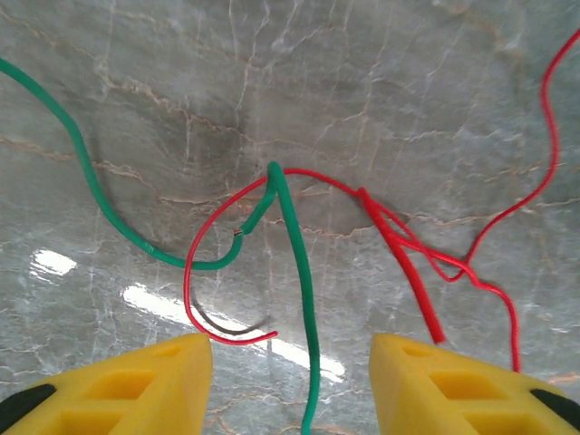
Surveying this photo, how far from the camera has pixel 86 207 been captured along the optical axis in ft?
0.390

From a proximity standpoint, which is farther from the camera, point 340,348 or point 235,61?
point 340,348

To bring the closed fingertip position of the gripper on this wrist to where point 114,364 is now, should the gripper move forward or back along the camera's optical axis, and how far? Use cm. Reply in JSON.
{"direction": "back", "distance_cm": 2.1}

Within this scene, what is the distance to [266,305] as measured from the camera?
0.141 metres

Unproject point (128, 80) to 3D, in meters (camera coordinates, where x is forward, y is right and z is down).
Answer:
(0.113, -0.050, -0.044)

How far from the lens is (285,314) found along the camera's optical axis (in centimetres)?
14.4

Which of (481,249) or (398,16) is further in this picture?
(481,249)

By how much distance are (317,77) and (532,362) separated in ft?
0.585

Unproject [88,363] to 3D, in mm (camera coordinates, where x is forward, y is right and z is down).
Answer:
(130, -73, 54)

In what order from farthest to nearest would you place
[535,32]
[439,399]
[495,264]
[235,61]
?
1. [495,264]
2. [535,32]
3. [235,61]
4. [439,399]

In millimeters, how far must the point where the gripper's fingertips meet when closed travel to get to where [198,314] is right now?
54

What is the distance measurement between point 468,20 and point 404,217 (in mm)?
79

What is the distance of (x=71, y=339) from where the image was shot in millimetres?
127

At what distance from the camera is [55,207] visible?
0.117 m

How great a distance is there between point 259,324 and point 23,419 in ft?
0.303

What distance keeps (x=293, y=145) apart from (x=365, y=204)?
37mm

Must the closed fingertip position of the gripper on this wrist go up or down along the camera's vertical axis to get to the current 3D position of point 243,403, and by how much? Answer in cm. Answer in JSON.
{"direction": "down", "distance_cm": 4.3}

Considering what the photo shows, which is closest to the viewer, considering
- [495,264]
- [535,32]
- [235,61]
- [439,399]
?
[439,399]

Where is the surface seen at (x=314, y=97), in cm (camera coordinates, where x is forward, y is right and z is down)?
(12.7, 1.0, -4.3)

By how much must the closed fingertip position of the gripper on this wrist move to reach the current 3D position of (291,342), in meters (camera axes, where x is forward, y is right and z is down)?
(0.054, 0.001, 0.016)

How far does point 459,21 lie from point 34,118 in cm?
15.2

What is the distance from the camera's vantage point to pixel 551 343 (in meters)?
0.181

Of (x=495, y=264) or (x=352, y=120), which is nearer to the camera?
(x=352, y=120)

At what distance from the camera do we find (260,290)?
0.457ft

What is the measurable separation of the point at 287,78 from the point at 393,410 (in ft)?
0.344

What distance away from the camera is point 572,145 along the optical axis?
0.157 m

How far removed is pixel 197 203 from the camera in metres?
0.127
